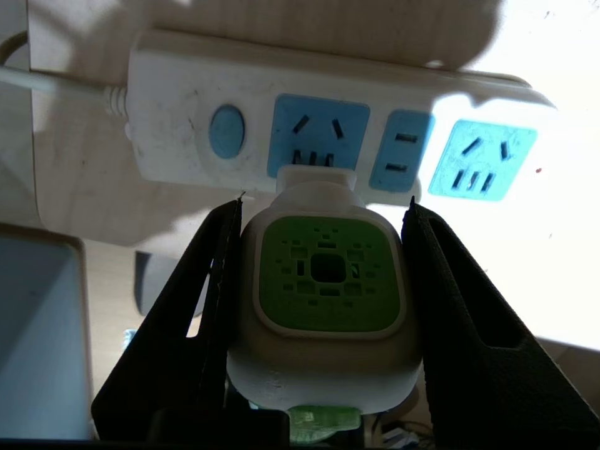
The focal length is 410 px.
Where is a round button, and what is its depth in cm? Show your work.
Position in the image: (227, 130)
Edges: (226, 104), (226, 159)
Size in pixels = 159 - 104 = 55 px
Physical size ~ 2.0 cm
Depth = focal length * physical size / size in pixels = 410 * 2.0 / 55 = 14.9 cm
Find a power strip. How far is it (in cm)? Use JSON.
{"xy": [175, 112], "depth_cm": 14.4}
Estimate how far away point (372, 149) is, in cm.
14.9
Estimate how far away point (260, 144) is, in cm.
14.7
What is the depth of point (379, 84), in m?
0.138
